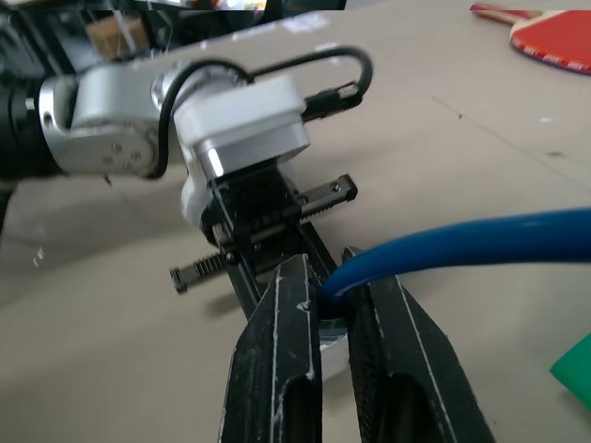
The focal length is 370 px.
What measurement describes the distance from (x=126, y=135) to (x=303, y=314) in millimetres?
184

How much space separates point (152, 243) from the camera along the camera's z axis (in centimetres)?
25.2

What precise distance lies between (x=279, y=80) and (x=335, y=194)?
0.071 m

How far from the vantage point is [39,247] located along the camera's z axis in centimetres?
26.7

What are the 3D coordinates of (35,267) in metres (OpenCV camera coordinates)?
(-0.181, 0.032, 0.253)

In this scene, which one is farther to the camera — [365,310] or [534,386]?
[534,386]

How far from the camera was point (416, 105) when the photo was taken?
334 mm

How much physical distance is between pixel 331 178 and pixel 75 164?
0.165 meters

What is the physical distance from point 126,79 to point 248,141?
0.115 meters

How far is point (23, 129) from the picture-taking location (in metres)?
0.203

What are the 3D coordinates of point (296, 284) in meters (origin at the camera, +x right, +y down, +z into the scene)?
(0.000, 0.013, 0.075)

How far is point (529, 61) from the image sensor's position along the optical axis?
14.53 inches

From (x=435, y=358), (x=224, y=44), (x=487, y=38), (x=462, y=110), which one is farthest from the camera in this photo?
(x=224, y=44)

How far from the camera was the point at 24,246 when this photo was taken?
0.884 ft

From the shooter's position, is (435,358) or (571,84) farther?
(571,84)

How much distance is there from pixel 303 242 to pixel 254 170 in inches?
1.64

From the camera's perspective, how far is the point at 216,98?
13.6 cm

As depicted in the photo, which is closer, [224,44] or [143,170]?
[143,170]

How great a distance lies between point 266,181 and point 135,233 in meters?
0.143

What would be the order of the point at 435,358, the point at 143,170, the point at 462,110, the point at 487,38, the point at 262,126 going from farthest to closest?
1. the point at 487,38
2. the point at 462,110
3. the point at 143,170
4. the point at 262,126
5. the point at 435,358

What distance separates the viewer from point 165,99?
0.195m

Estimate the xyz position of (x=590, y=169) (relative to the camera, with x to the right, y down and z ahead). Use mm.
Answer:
(198, -35, 248)

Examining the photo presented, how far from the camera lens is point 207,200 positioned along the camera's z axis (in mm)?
170
